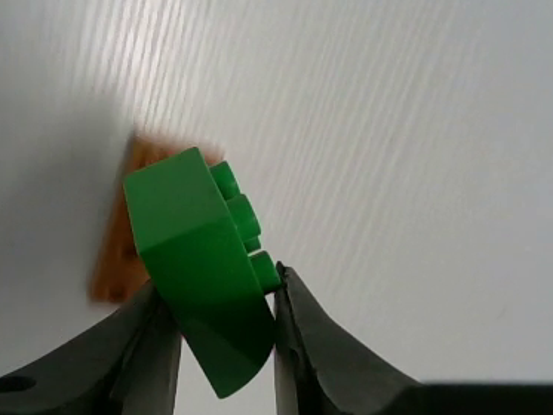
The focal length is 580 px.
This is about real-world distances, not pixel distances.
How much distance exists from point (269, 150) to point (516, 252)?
14.4cm

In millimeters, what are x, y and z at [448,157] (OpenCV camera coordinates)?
(74, -21, 252)

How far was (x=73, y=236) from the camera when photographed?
0.653 ft

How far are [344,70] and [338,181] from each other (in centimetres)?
4.4

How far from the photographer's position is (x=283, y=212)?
229mm

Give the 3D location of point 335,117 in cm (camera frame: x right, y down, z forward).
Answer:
(2.3, -3.4, 22.6)

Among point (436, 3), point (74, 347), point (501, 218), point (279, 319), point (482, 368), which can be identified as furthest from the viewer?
point (482, 368)

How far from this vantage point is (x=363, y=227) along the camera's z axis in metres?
0.25

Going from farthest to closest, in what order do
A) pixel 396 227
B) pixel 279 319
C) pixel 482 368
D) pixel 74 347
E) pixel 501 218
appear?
pixel 482 368, pixel 501 218, pixel 396 227, pixel 279 319, pixel 74 347

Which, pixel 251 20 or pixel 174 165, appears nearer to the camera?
pixel 174 165

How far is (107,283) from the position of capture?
0.20 metres

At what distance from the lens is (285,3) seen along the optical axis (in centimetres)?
20.4

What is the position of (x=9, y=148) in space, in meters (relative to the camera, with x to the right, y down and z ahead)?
(-0.086, -0.019, 0.183)

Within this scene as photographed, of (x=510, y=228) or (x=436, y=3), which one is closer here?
(x=436, y=3)

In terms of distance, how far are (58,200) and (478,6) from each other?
0.18 meters

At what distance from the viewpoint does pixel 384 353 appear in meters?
0.27

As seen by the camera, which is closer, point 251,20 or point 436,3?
point 251,20

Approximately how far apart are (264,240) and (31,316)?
0.09m

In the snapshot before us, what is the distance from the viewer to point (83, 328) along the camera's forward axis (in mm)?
211

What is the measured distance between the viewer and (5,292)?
0.20m

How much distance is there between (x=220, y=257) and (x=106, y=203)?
0.09 m

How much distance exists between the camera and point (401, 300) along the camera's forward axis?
266mm
